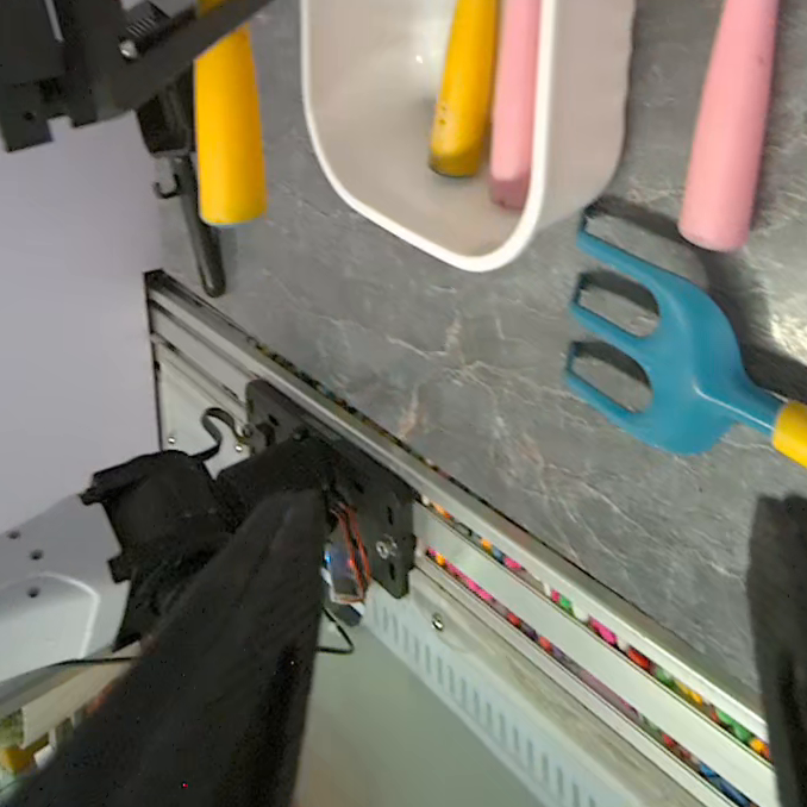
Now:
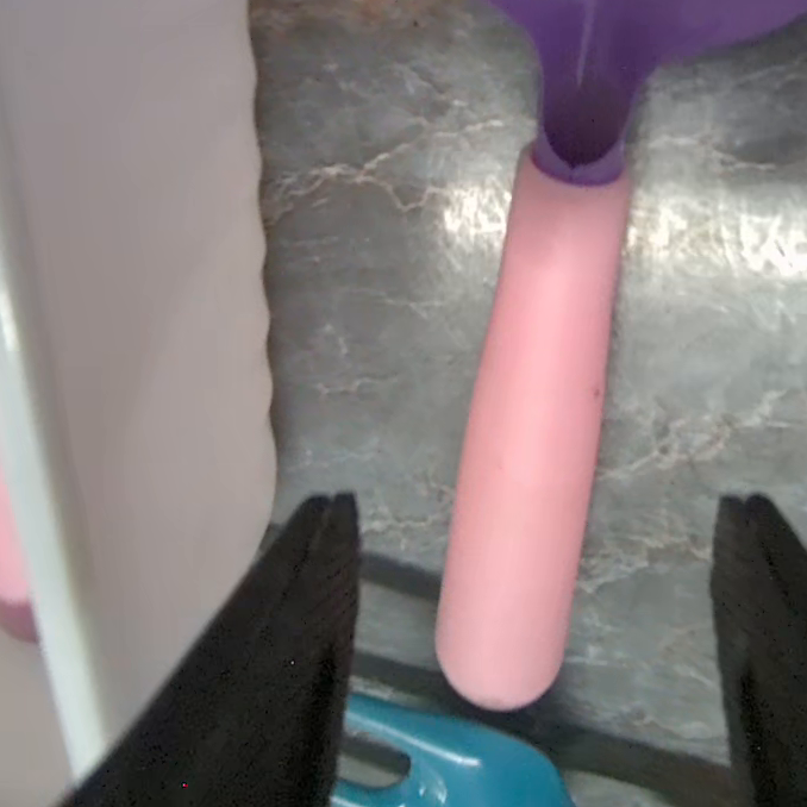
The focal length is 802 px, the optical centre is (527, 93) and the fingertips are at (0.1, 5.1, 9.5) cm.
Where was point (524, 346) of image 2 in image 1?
[730, 31]
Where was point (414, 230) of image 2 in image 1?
[697, 9]
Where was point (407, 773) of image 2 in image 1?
[653, 307]
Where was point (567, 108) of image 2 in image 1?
out of view
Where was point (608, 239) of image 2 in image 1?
out of view
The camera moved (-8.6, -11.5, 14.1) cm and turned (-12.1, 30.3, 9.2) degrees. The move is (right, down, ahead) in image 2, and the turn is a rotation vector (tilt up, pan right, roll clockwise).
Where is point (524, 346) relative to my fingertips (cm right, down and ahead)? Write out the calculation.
Match in image 1: (730, 31)
Lens distortion: small
With the camera's turn undone = (730, 31) rotated by (12.1, -30.3, -9.2) degrees = (267, -148)
Disparity in y = -148 - 346 = -494 px
Pixels from centre = -148 - 93 = -241 px
Depth = (focal length * move down - pixels from centre * move ahead) / disparity = (802 * (-11.5) - (-241) * 14.1) / (-494) = (-9223 - (-3398.1)) / (-494) = -5824.9 / (-494) = 11.8 cm
Right of the camera: about 0.0 cm
Down from the camera: about 3.5 cm
From the fingertips = (right, down, depth) - fingertips = (0.0, 3.5, 11.8) - (0.1, 5.1, 9.5) = (-0.1, -1.6, 2.3) cm
If I closed now, would that point be between the fingertips? no
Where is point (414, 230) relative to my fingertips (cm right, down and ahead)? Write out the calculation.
Match in image 1: (697, 9)
Lens distortion: small
With the camera's turn undone = (697, 9) rotated by (12.1, -30.3, -9.2) degrees = (226, -171)
Disparity in y = -171 - 230 = -401 px
Pixels from centre = -171 - 93 = -264 px
Depth = (focal length * move down - pixels from centre * move ahead) / disparity = (802 * (-11.5) - (-264) * 14.1) / (-401) = (-9223 - (-3722.4)) / (-401) = -5500.6 / (-401) = 13.7 cm
Right of the camera = (x - centre x) * depth / focal length = (414 - 527) * 13.7 / 802 = -1.9 cm
Down from the camera = (y - centre y) * depth / focal length = (230 - 93) * 13.7 / 802 = 2.3 cm
From the fingertips = (right, down, depth) - fingertips = (-1.9, 2.3, 13.7) - (0.1, 5.1, 9.5) = (-2.0, -2.8, 4.2) cm
If I closed now, would that point be between the fingertips? no
